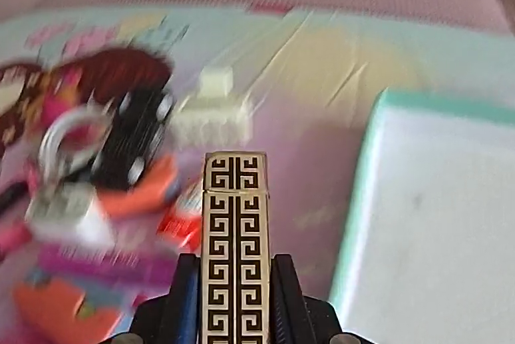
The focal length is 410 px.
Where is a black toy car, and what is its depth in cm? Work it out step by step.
Position in the image: (135, 137)
Opposite edges: (111, 189), (154, 89)
Size in pixels = sqrt((154 - 111)^2 + (189 - 89)^2) = 109 px
Physical size: about 6.8 cm
Depth = focal length * physical size / size in pixels = 410 * 6.8 / 109 = 25.6 cm
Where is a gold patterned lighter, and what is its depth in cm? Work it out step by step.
Position in the image: (235, 255)
Opposite edges: (201, 280), (269, 280)
Size in pixels = 269 - 201 = 68 px
Physical size: about 1.8 cm
Depth = focal length * physical size / size in pixels = 410 * 1.8 / 68 = 10.9 cm
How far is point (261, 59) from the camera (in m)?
0.35
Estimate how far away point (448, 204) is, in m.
0.21
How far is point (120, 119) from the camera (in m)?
0.25
